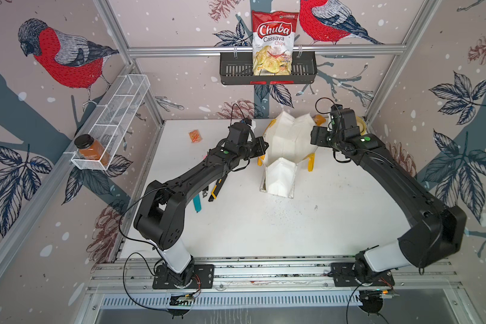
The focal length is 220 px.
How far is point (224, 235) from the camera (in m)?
0.853
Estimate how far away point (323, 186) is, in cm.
96.6
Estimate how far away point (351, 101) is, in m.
1.222
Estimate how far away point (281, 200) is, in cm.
92.4
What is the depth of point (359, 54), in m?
1.016
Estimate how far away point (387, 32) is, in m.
0.914
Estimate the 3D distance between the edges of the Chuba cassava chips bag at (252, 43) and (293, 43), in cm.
16.6
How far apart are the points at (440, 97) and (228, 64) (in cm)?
82.8
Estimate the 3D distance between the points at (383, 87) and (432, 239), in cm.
87.3
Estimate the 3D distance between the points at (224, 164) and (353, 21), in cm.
79.1
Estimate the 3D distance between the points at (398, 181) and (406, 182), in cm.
1.6
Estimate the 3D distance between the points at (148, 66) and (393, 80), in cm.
116.8
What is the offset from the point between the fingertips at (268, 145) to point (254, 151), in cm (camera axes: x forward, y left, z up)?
-10.6, 5.8, -1.8
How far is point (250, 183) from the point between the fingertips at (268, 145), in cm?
21.9
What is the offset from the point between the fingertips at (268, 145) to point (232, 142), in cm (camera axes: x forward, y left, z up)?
-18.7, 12.5, 1.7
